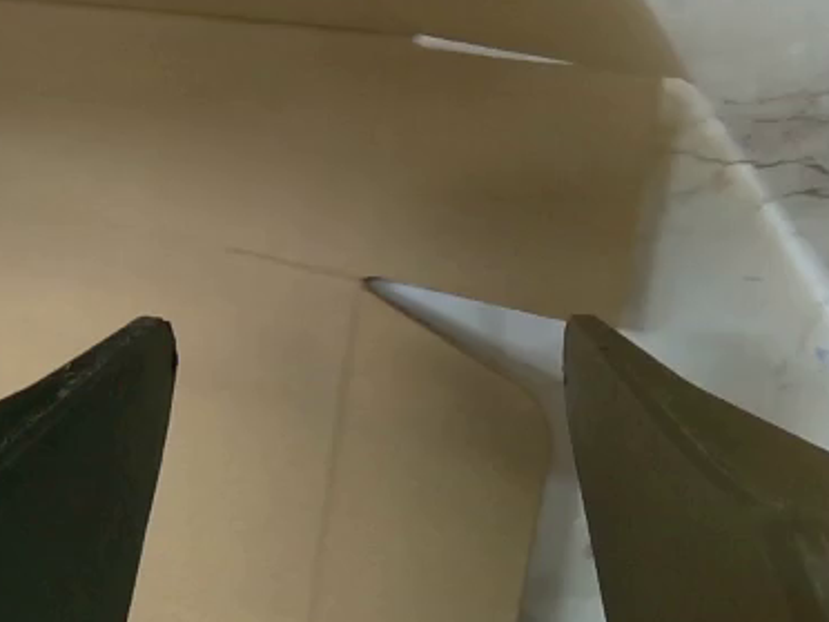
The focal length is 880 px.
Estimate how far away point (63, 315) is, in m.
0.258
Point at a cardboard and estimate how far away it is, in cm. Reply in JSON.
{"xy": [480, 177], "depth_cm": 20.7}
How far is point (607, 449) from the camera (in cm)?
11.9
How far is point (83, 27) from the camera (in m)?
0.255
